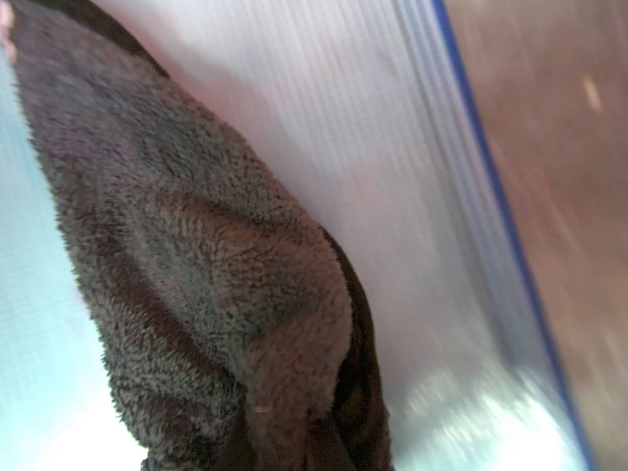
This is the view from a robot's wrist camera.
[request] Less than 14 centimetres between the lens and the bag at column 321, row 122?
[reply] Yes.
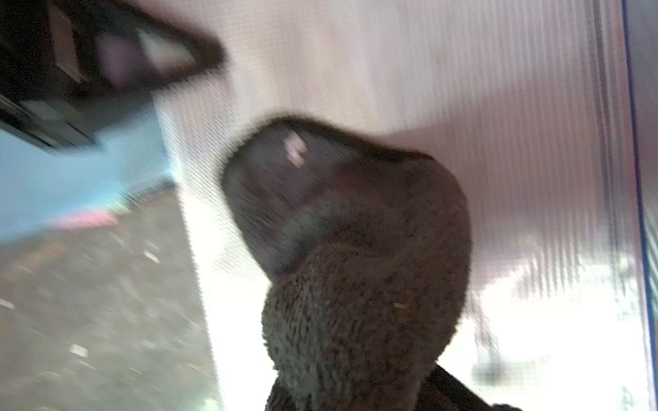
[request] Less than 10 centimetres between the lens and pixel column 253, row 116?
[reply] No.
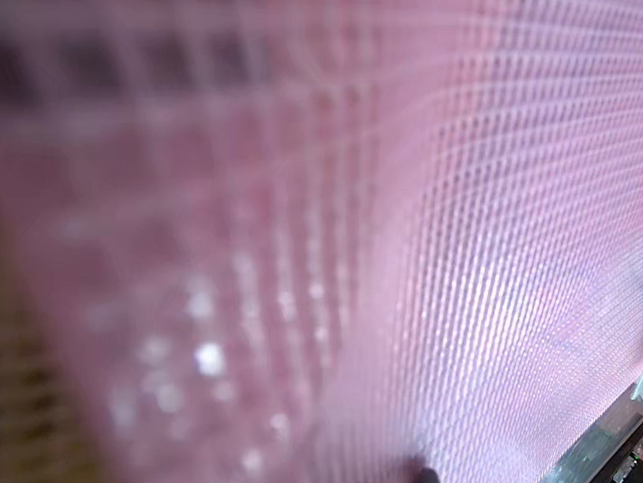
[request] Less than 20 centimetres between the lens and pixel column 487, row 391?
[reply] Yes.
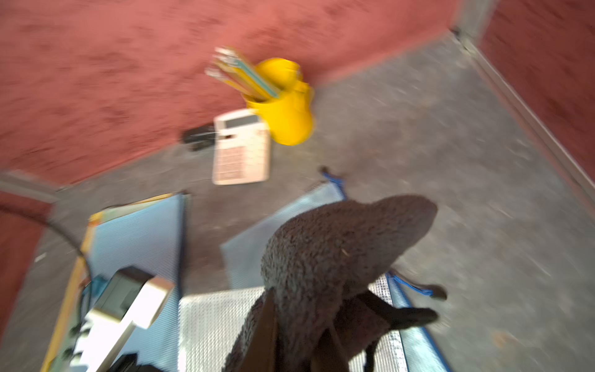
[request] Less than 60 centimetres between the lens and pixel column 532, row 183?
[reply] Yes.
